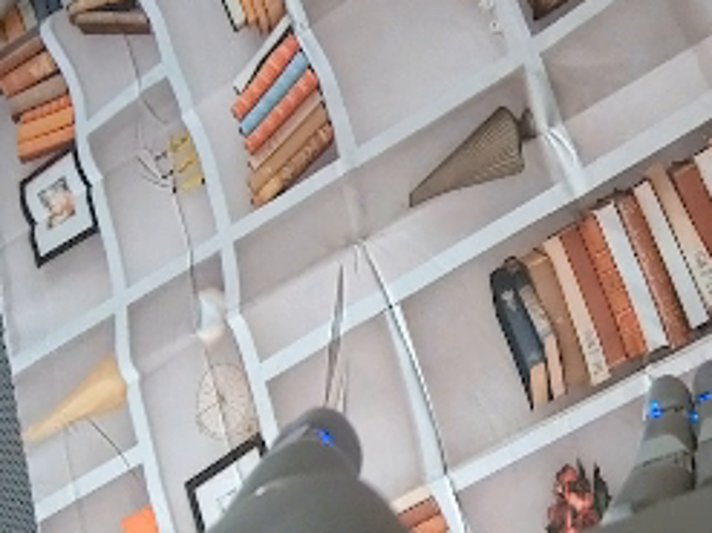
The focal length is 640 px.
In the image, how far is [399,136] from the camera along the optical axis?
0.655 m

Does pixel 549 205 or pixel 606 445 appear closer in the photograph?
pixel 606 445

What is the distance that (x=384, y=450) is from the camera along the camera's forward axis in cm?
57.0

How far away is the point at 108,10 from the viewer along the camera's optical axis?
88.9 cm

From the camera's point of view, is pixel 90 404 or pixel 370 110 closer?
pixel 370 110

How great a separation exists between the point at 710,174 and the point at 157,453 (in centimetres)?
58.3

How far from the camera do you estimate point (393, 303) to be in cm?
60.1

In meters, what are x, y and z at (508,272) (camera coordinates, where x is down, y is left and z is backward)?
(0.004, -0.132, -0.543)

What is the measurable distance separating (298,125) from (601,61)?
0.326 m

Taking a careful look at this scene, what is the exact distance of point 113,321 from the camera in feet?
2.607

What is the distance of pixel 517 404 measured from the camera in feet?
1.665

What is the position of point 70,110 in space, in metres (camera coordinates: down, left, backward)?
(-0.161, 0.305, -0.899)

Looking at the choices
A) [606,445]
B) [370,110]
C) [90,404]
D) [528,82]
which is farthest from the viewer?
[90,404]

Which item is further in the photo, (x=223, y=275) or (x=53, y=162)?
(x=53, y=162)

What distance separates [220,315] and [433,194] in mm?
248

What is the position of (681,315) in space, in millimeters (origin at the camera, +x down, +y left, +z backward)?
(32, -243, -437)

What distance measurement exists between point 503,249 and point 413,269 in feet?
0.286

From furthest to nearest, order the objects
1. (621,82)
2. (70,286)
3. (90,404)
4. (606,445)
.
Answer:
(70,286) > (90,404) > (621,82) > (606,445)

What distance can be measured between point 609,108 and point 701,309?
178 mm

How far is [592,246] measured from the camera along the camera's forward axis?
502 millimetres

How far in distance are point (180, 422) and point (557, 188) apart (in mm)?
431

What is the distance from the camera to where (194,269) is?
75.2 centimetres

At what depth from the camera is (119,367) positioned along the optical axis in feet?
2.526
